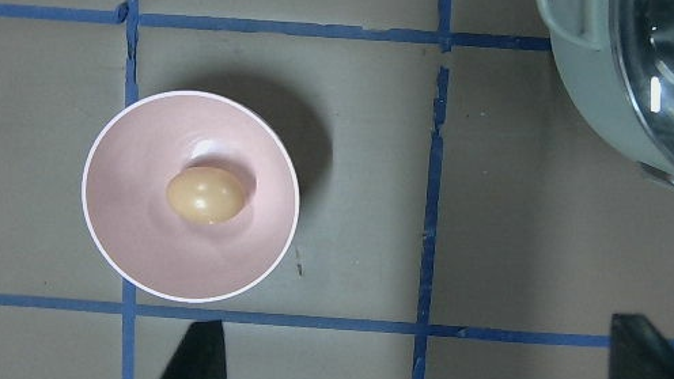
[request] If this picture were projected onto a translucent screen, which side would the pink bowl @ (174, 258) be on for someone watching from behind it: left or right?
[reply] right
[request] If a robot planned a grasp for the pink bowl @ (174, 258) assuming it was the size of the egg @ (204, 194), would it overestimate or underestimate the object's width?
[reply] underestimate
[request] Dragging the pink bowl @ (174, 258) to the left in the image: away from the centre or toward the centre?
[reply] away from the centre
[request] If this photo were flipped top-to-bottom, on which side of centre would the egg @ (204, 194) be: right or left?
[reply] left
